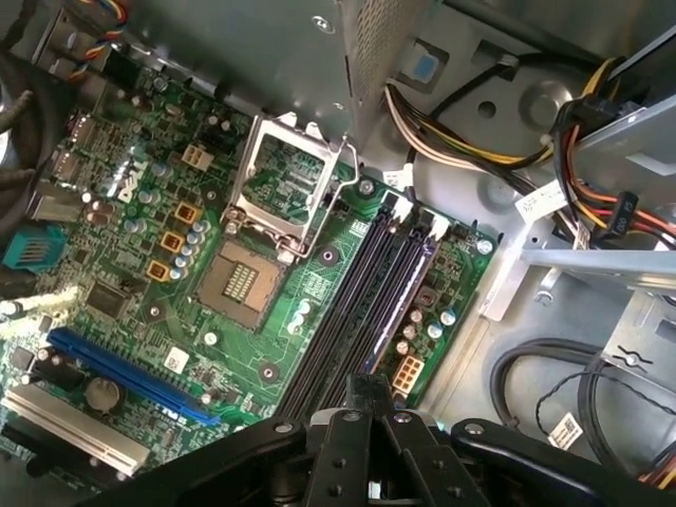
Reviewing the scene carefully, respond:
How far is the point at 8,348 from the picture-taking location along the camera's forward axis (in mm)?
248

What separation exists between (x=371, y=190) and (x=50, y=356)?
0.667 ft

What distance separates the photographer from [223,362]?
23.9 cm

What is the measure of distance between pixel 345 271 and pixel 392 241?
0.098 ft

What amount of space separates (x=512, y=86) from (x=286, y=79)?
14.1 cm

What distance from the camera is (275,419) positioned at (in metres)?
0.11

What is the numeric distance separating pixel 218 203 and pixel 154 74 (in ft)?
0.27

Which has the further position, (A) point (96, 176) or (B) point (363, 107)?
(A) point (96, 176)

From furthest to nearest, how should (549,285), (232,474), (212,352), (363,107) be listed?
(212,352)
(549,285)
(363,107)
(232,474)

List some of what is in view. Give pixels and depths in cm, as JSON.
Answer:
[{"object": "green board", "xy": [128, 222], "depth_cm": 23.0}, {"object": "CPU socket", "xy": [242, 282], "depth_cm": 23.6}]

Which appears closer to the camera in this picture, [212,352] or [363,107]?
[363,107]

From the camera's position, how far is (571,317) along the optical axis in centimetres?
23.7

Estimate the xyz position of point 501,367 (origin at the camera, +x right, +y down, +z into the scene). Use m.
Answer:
(0.091, 0.061, 0.234)

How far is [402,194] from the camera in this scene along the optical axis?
22.7cm

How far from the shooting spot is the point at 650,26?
190 millimetres

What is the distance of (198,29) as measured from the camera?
15.7 cm

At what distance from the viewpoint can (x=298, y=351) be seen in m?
0.23

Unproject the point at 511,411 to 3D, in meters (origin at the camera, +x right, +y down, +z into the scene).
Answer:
(0.101, 0.089, 0.241)
